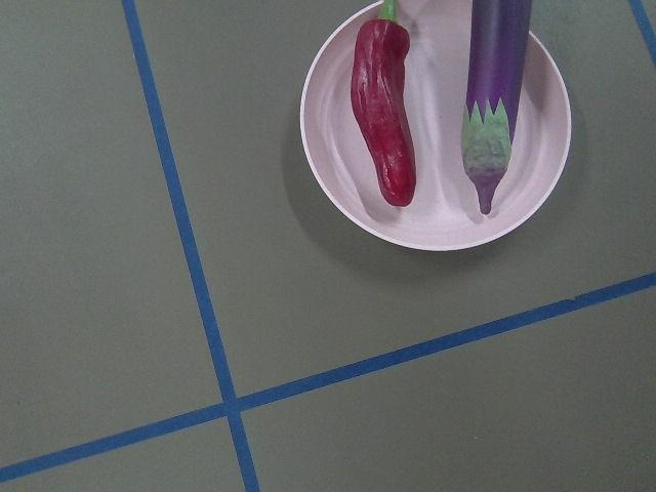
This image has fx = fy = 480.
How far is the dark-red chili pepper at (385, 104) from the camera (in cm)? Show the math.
Actual span ≈ 3.8 cm
Opposite edges: (352, 106), (404, 103)
Span in pixels = sqrt((404 - 352)^2 + (106 - 103)^2) = 52 px
Distance from the camera = focal length * actual span / span in pixels = 480 * 3.8 / 52 = 35.1 cm
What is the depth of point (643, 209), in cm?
36.9
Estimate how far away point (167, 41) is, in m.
0.389
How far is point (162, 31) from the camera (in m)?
0.390
